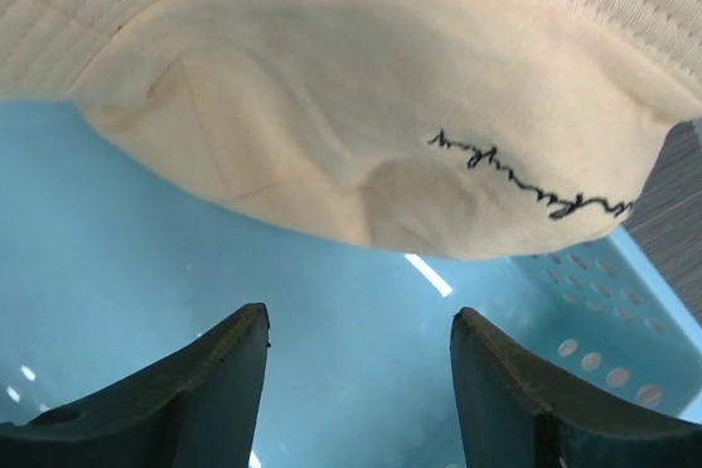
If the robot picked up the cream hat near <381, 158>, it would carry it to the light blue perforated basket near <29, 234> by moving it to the left in the frame.
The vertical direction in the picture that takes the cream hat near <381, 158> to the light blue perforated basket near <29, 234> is down.
